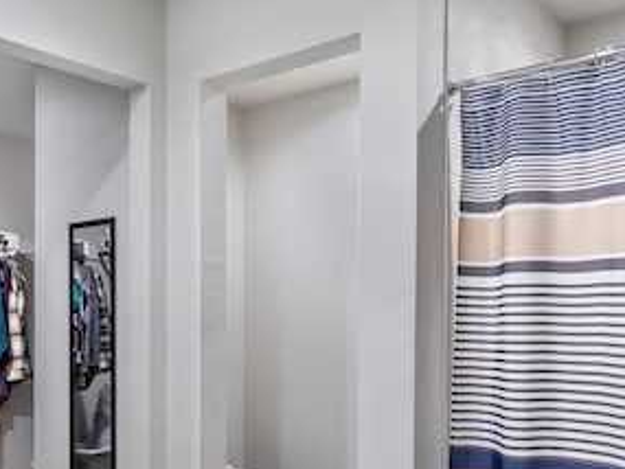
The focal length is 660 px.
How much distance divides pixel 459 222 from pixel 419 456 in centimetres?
70

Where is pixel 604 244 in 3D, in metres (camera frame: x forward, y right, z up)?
(1.65, 0.75, -0.03)

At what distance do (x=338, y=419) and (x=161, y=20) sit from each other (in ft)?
6.47

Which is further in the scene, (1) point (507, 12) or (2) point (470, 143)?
(1) point (507, 12)

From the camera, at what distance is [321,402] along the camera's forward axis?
3.41 meters

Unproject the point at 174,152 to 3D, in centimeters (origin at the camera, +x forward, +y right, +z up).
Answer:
(264, -51, 30)

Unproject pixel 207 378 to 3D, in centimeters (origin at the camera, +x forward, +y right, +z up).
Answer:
(248, -39, -55)

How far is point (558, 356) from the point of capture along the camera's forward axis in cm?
169

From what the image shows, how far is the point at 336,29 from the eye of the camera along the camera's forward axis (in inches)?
83.1

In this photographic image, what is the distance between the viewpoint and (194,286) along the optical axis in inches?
99.6

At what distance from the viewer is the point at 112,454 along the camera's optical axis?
2.70m

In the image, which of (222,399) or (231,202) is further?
(231,202)

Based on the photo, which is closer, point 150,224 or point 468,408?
point 468,408

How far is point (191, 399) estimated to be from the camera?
2487mm

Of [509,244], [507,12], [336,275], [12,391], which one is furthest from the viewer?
[12,391]

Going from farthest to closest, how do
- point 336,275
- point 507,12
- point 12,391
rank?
point 12,391, point 336,275, point 507,12

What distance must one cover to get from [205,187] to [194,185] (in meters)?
0.05

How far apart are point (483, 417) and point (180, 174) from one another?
1.46 meters

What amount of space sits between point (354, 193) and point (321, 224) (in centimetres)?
27

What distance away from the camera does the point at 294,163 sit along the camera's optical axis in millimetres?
3671

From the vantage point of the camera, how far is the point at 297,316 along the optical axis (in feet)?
11.8

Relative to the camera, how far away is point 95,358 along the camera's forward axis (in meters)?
2.84

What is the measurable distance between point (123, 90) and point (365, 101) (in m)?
1.20
